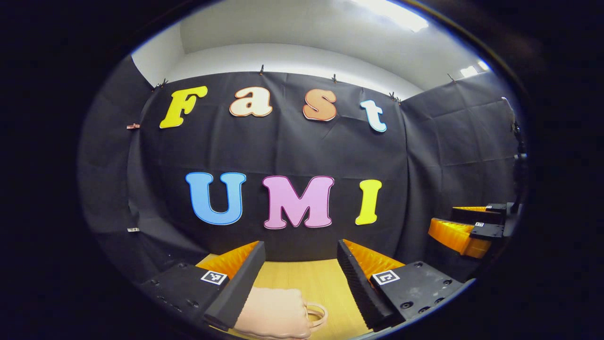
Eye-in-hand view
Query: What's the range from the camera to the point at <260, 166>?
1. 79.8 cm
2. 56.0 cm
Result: 1
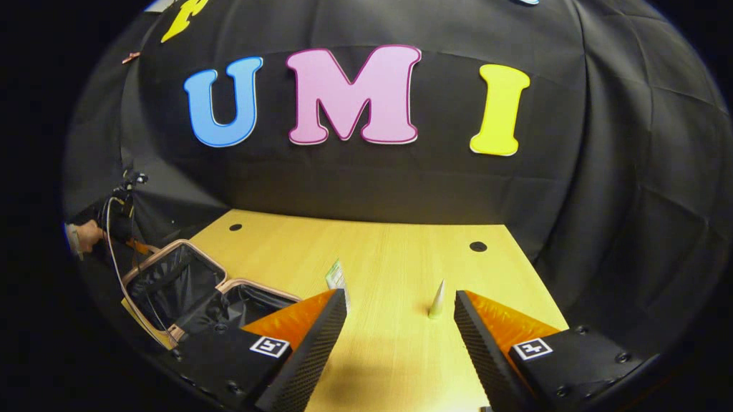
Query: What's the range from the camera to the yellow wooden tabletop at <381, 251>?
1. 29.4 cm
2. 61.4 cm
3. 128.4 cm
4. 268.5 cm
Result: 2
